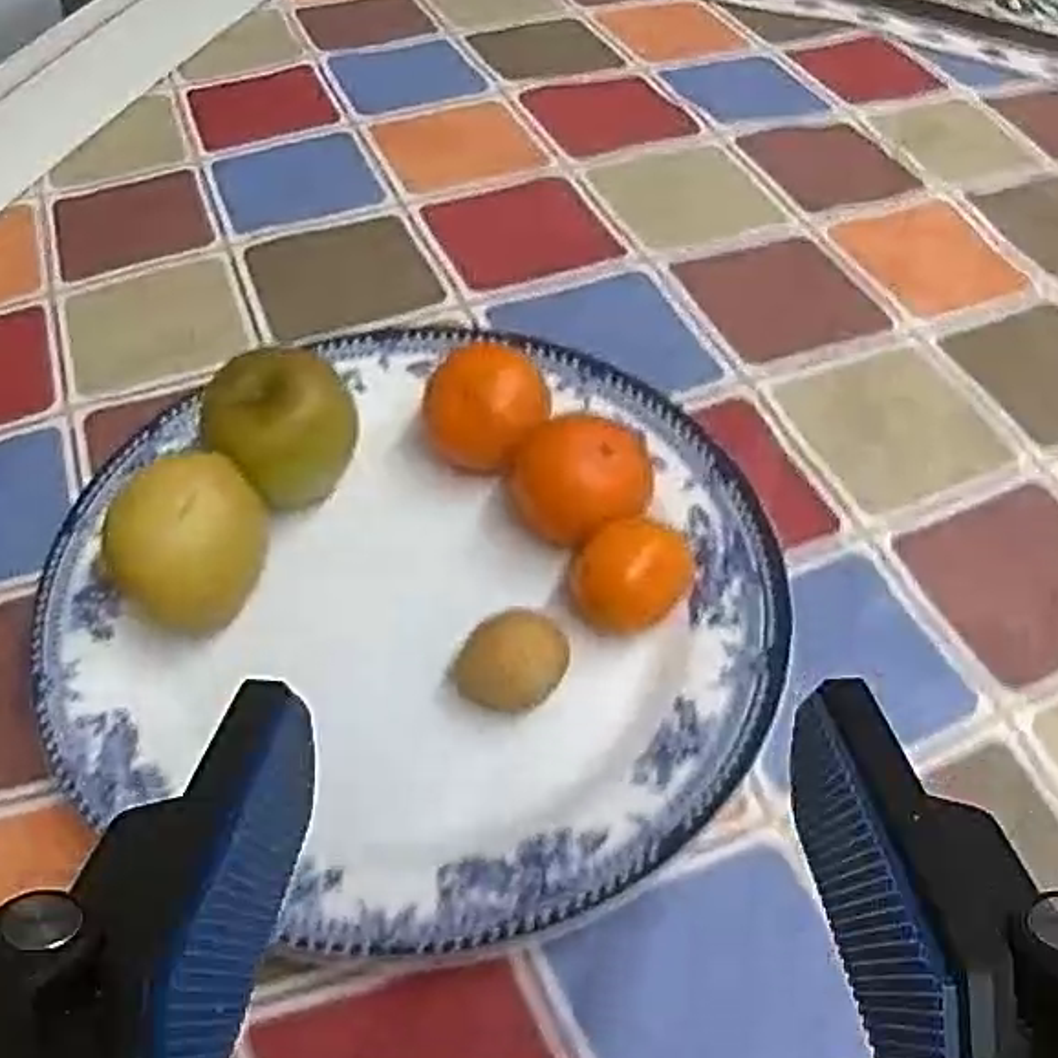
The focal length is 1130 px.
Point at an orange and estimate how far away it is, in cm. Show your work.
Location: (581, 475)
Edges: (515, 507), (643, 441)
Span in pixels = √((643 - 515)² + (507 - 441)²) = 144 px
Real span ≈ 4.2 cm
Depth = focal length × real span / span in pixels = 1130 × 4.2 / 144 = 33.0 cm
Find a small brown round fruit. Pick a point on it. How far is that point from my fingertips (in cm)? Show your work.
Where the fingertips would meet: pixel (561, 713), depth ≈ 12.9 cm
Small brown round fruit: pixel (509, 665), depth ≈ 28.8 cm
Ahead = object depth - fingertip depth = 28.8 - 12.9 = 15.9 cm
Right of the fingertips ≈ -1.2 cm
Down from the fingertips ≈ 3.2 cm
Straight-line distance = √(ahead² + right² + down²) = √(15.9² + (-1.2)² + 3.2²) = 16.3 cm
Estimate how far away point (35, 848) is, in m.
0.264
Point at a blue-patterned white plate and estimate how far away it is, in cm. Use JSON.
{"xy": [458, 831], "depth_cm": 27.1}
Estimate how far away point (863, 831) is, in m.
0.094
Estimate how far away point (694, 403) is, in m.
0.389
